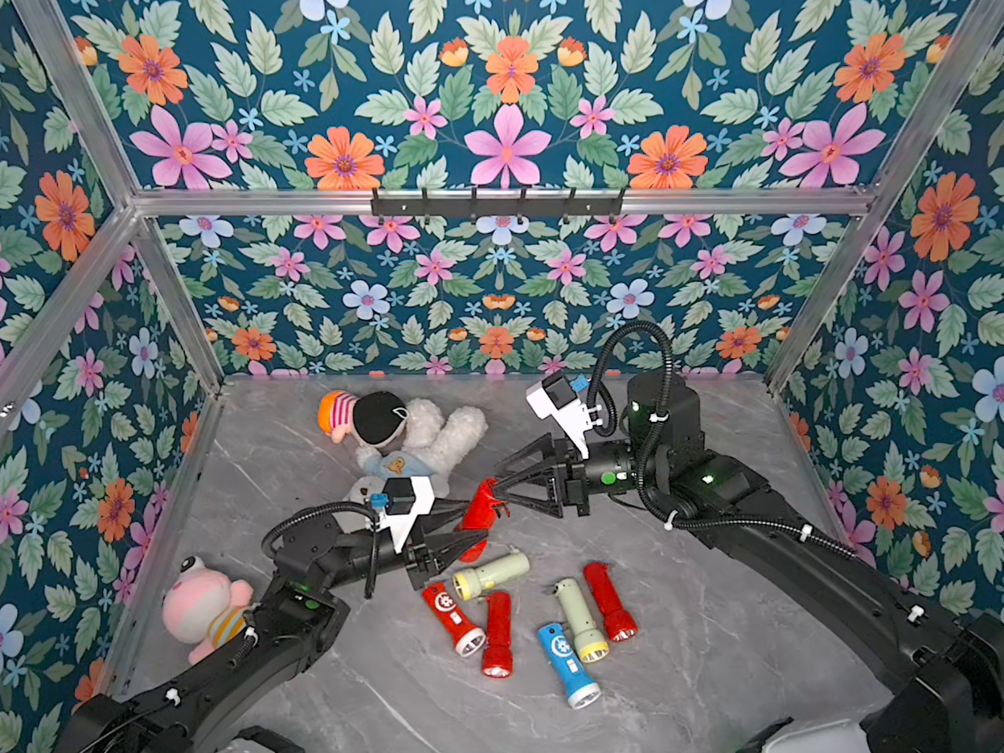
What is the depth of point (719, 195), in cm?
96.3
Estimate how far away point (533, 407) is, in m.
0.62
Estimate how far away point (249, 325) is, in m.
1.16
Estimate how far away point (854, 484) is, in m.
1.04
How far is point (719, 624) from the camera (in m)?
0.90
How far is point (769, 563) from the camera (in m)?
0.52
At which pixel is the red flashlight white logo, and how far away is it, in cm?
(469, 640), 84.4 cm
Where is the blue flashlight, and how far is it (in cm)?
(583, 693), 79.5 cm
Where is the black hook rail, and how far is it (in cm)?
(422, 207), 93.5 cm
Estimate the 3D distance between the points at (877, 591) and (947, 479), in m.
0.53
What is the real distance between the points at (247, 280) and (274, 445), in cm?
31.0
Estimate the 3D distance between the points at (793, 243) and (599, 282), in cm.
33.6
